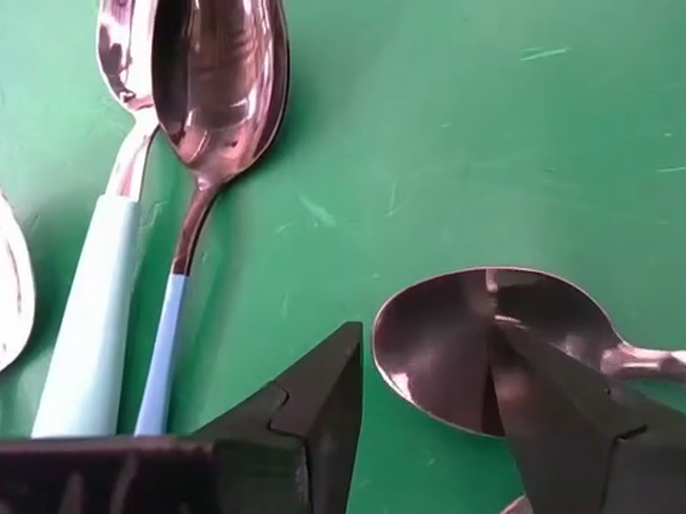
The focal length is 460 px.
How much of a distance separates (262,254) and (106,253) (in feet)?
0.129

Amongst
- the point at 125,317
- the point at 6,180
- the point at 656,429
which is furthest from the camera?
the point at 6,180

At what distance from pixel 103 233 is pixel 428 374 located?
9.1 cm

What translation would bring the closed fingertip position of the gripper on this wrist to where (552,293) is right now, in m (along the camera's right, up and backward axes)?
(0.028, 0.012, 0.004)

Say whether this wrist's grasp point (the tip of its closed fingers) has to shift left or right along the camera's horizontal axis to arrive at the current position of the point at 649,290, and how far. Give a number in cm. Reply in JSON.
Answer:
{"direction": "right", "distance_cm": 5.4}

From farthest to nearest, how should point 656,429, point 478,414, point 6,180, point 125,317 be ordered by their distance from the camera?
point 6,180
point 125,317
point 478,414
point 656,429

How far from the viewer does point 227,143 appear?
0.427 ft

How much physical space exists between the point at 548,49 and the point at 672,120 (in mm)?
39

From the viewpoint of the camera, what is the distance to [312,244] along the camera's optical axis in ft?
0.417

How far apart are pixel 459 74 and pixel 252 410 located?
0.108 metres

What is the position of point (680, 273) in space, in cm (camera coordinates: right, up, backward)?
(8.2, -0.4, -10.5)

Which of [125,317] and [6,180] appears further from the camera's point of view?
[6,180]

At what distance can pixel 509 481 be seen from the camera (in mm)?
104

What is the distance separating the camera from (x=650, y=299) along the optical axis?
105 millimetres

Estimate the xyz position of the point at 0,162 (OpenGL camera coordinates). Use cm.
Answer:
(-10.7, 3.0, -15.5)

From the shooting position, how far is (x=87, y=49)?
0.521 feet

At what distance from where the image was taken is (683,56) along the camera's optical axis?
116 millimetres

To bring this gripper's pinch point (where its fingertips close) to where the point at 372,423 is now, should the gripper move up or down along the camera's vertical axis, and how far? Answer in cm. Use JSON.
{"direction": "down", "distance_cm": 2.1}

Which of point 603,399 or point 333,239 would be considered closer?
point 603,399

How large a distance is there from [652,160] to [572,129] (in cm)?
2.2

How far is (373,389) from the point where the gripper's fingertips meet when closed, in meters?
0.020

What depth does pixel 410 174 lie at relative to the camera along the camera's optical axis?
12.6cm

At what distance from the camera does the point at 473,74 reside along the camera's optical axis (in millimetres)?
129

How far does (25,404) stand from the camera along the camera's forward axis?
131mm

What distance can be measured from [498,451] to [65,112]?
0.162 m

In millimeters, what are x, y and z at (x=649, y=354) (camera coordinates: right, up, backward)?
(70, -22, -98)

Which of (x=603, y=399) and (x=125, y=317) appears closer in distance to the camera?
(x=603, y=399)
